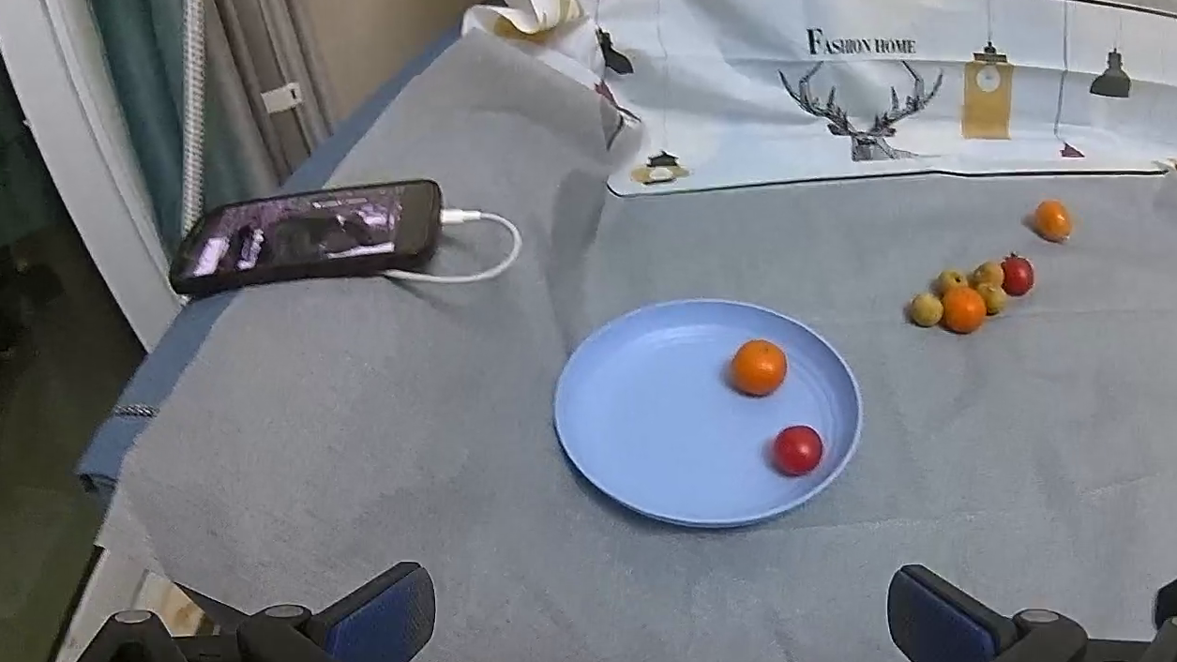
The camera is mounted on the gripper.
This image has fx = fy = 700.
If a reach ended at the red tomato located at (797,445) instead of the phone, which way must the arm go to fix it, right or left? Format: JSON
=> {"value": "left"}
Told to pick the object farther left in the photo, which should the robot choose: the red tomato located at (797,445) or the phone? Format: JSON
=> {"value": "the phone"}
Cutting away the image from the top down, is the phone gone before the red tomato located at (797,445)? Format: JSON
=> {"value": "yes"}
